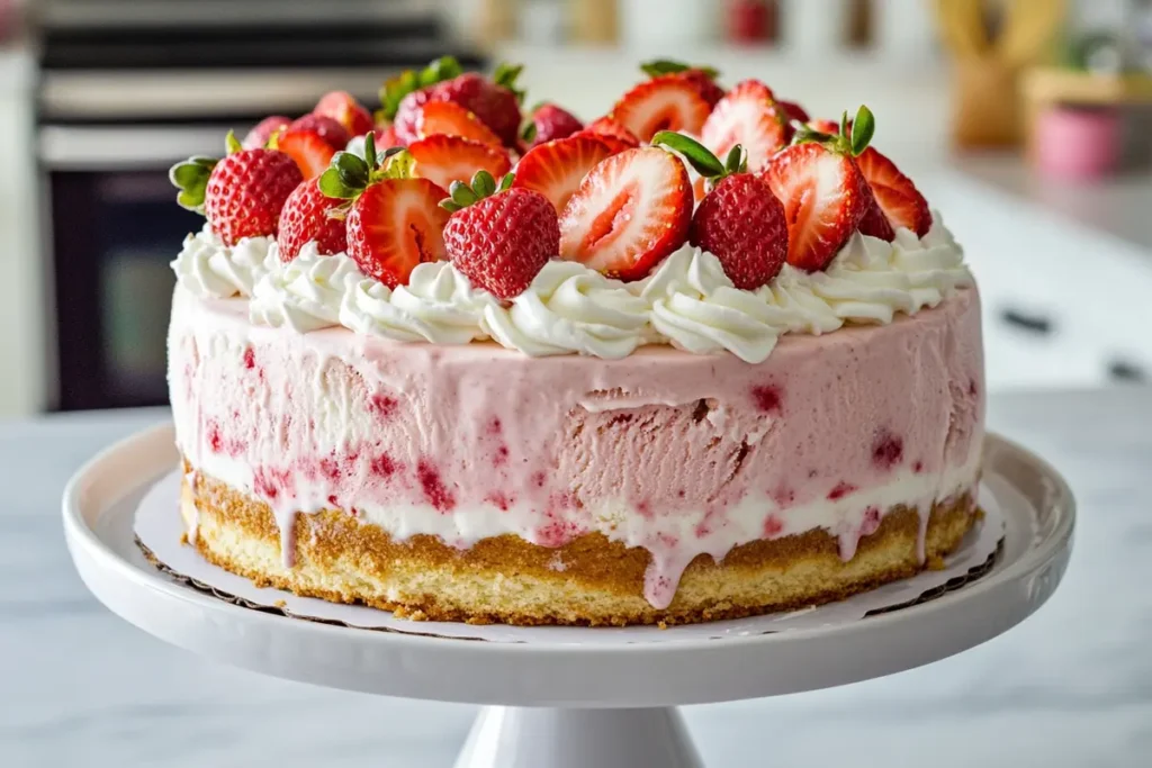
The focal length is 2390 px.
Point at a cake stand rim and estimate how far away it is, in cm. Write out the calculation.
Location: (512, 658)
Opposite edges: (90, 588), (1023, 616)
Size in pixels = sqrt((1023 - 90)**2 + (616 - 588)**2) = 933 px
Actual size ~ 25.7 cm
Depth = focal length * actual size / size in pixels = 2390 * 25.7 / 933 = 65.8 cm
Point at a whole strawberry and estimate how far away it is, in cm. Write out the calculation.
Location: (734, 214)
Opposite edges: (680, 134), (771, 280)
Size in pixels = sqrt((771 - 680)**2 + (280 - 134)**2) = 172 px
Actual size ~ 4.8 cm
Depth = focal length * actual size / size in pixels = 2390 * 4.8 / 172 = 66.7 cm
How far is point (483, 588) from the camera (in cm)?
67.8
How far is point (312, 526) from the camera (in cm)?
69.5
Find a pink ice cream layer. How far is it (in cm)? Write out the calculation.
Location: (584, 432)
Opposite edges: (176, 421), (981, 437)
Size in pixels = sqrt((981 - 176)**2 + (437 - 421)**2) = 805 px
Actual size ~ 22.8 cm
Depth = focal length * actual size / size in pixels = 2390 * 22.8 / 805 = 67.7 cm
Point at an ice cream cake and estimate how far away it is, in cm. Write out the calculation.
Location: (573, 353)
Opposite edges: (170, 342), (981, 371)
Size in pixels = sqrt((981 - 170)**2 + (371 - 342)**2) = 812 px
Actual size ~ 23.2 cm
Depth = focal length * actual size / size in pixels = 2390 * 23.2 / 812 = 68.3 cm
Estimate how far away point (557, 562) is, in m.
0.67
